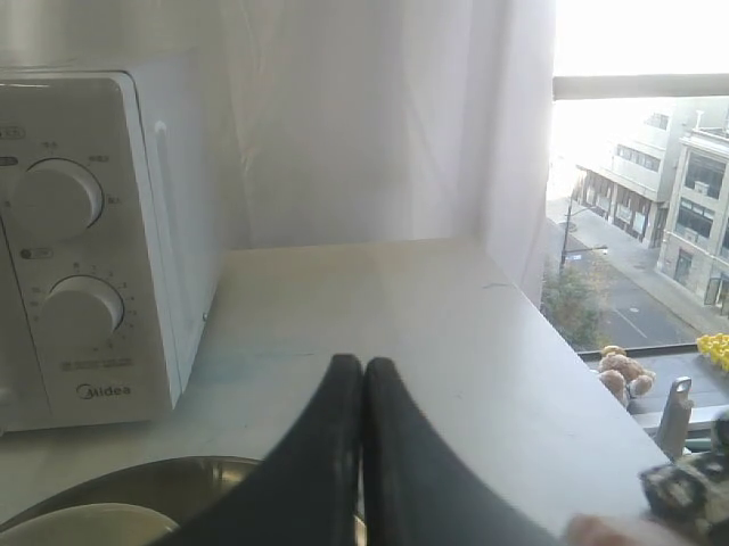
### Tell me the distance from the viewpoint to the point at [98, 520]. (Unit: centimetres)
31.9 centimetres

### The point at [501, 137] is how far from the camera in centimetres?
80.8 centimetres

### between the point at [213, 387] and the point at [431, 84] which is further from camera
the point at [431, 84]

### How far away does the point at [127, 146] sit from the point where this was shot in centimetres?
34.8 centimetres

